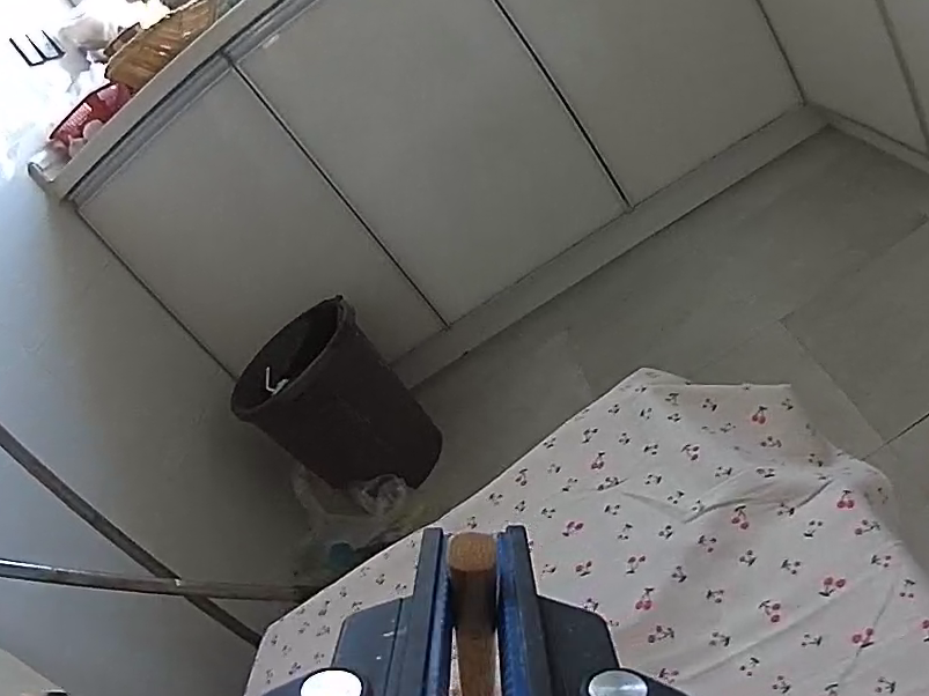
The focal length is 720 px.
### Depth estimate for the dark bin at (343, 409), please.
Approximately 1.083 m

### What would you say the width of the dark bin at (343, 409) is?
Approximately 0.213 m

